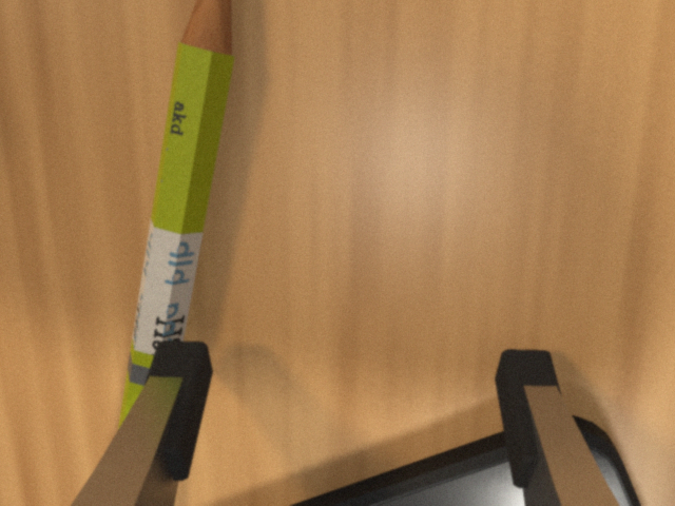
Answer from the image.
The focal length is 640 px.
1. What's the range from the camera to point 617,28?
about 9.7 cm
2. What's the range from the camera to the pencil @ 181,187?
about 10.5 cm
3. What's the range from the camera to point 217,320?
about 12.0 cm
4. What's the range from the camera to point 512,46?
about 10.0 cm
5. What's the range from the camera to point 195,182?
about 10.5 cm
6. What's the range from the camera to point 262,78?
about 10.7 cm
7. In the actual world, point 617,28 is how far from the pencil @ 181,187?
about 7.3 cm
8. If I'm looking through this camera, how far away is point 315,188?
about 11.1 cm
